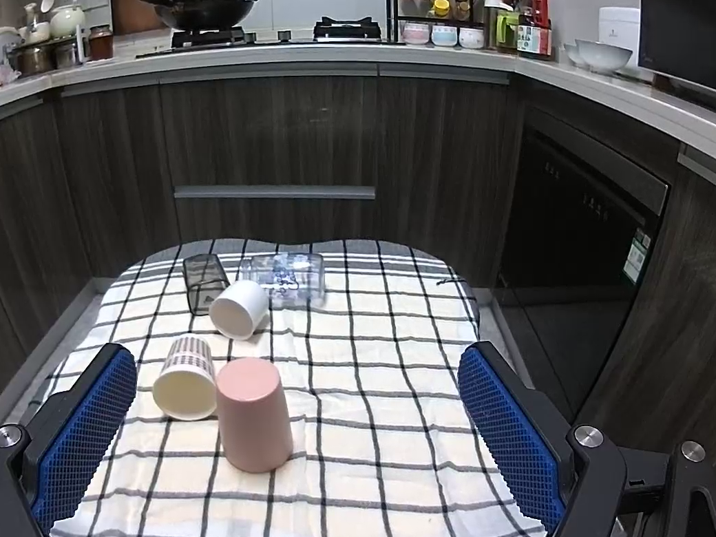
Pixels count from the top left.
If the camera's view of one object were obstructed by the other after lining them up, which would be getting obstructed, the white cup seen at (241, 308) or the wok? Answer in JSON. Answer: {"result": "the wok"}
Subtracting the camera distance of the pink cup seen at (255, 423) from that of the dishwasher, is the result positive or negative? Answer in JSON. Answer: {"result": "positive"}
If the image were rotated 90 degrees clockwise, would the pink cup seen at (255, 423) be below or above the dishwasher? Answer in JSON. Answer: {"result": "above"}
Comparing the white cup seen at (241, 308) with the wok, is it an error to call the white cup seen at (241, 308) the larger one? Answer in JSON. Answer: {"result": "yes"}
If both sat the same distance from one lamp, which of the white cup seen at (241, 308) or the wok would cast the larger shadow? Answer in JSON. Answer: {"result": "the wok"}
